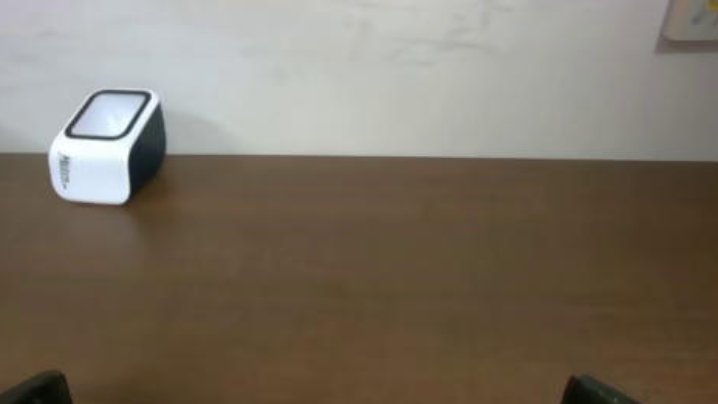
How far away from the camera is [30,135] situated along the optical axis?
609 mm

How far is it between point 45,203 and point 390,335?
395mm

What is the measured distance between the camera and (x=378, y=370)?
320 millimetres

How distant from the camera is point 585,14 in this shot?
555 millimetres

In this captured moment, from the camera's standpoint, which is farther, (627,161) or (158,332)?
(627,161)

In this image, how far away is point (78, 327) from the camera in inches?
13.42

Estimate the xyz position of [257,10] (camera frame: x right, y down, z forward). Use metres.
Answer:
(-0.112, -0.210, 0.545)

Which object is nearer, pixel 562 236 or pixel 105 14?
pixel 562 236

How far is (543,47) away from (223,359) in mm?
469

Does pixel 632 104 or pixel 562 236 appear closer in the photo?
pixel 562 236

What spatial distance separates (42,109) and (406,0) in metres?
0.456

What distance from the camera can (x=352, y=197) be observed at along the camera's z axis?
1.740 feet

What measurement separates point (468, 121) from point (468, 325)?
0.313 metres

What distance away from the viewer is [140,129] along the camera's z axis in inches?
19.60

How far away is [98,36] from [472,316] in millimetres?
504

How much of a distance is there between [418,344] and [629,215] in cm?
29.2

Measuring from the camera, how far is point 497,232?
0.475 meters

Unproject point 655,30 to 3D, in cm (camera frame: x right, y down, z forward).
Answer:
(31.2, -18.2, 56.5)

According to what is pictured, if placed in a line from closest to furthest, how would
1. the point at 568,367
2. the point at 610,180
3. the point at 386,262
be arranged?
the point at 568,367, the point at 386,262, the point at 610,180

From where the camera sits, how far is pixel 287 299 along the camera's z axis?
378 millimetres

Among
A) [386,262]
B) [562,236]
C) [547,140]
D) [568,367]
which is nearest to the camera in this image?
[568,367]

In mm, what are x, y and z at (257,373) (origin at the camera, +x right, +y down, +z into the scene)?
(-65, 109, 311)

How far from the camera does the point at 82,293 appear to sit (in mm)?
375
